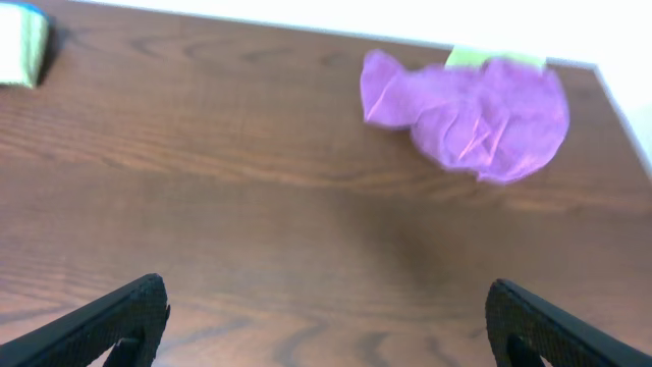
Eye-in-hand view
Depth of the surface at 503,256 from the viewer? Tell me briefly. Its depth is about 44.1 cm.
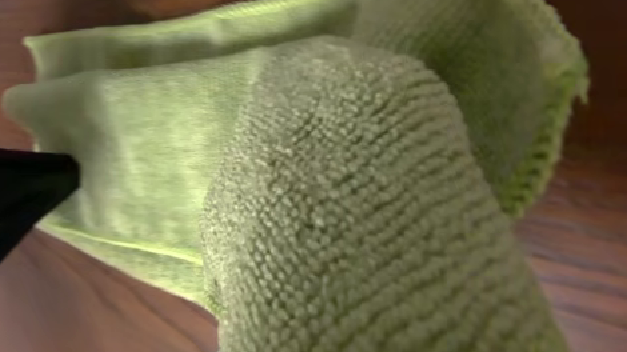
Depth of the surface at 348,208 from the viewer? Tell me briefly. Its depth is about 6.5 cm.
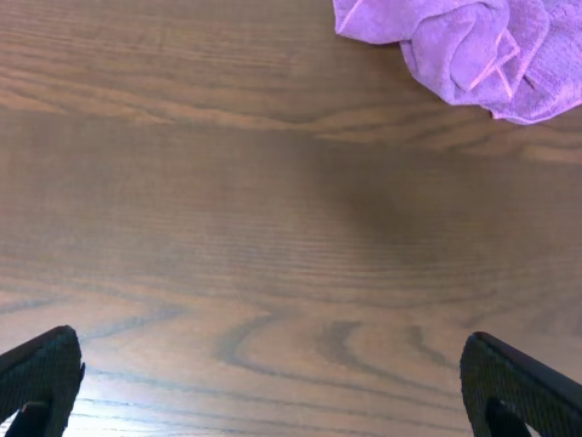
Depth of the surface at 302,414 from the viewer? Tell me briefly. Its depth is about 33.5 cm.
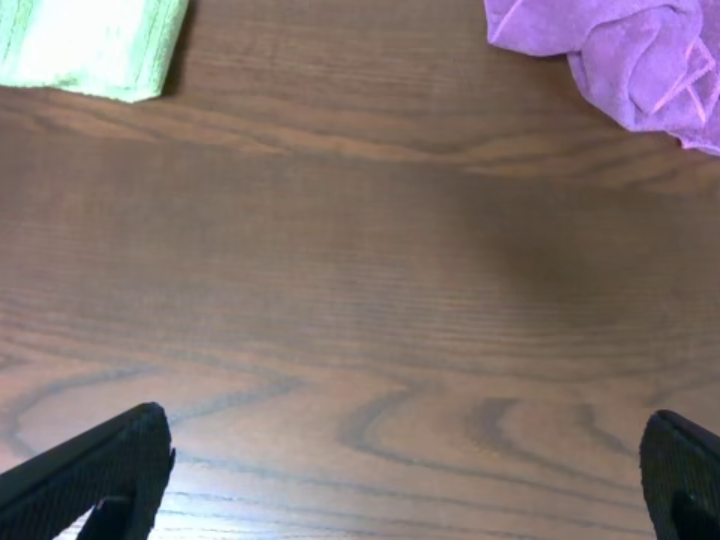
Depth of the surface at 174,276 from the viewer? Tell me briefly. Its depth is about 37.5 cm.
